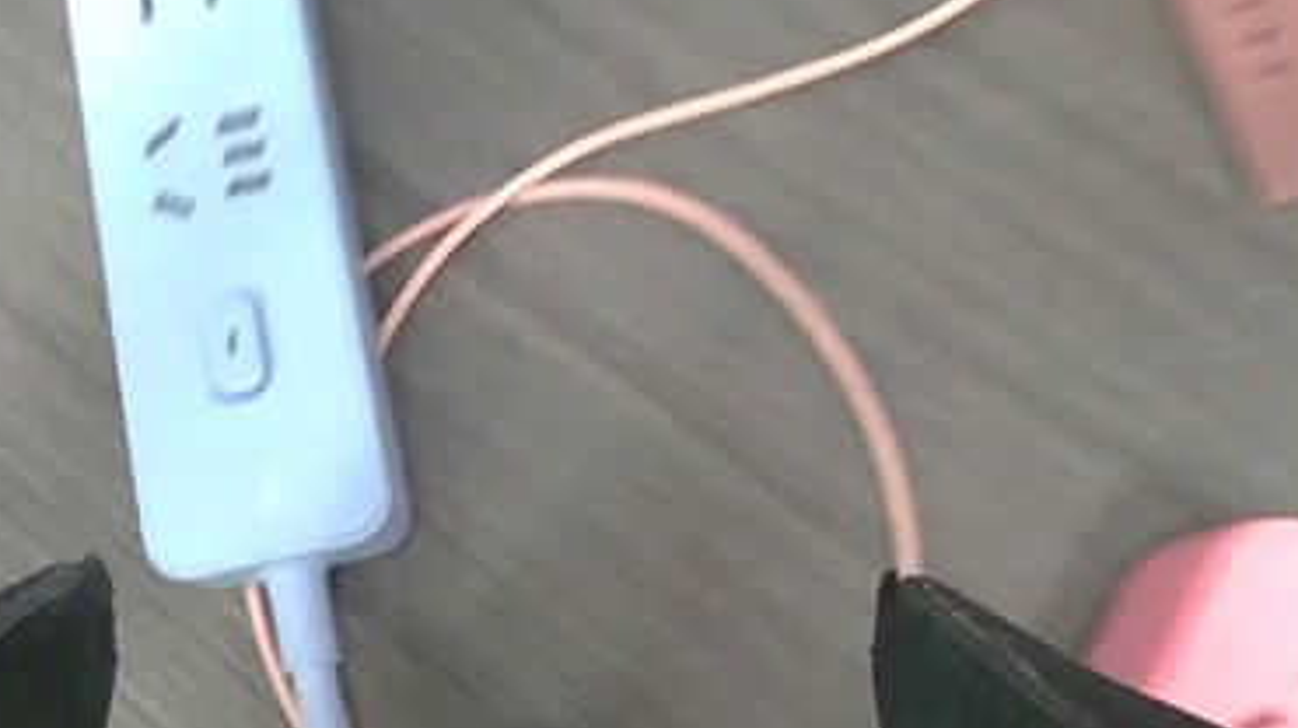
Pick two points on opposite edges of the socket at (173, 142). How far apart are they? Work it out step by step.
Real span ≈ 4.5 cm
Endpoints: (88, 159), (329, 113)
Span in the image = √((329 − 88)² + (159 − 113)²) = 245 px
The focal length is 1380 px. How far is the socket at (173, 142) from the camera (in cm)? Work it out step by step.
Depth = focal length × real span ÷ span in the image = 1380 × 4.5 ÷ 245 = 25.3 cm
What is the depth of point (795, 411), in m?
0.255
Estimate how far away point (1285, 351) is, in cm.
24.7
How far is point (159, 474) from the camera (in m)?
0.235
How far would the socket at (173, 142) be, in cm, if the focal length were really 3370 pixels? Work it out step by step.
Depth = focal length × real span ÷ span in the image = 3370 × 4.5 ÷ 245 = 61.9 cm
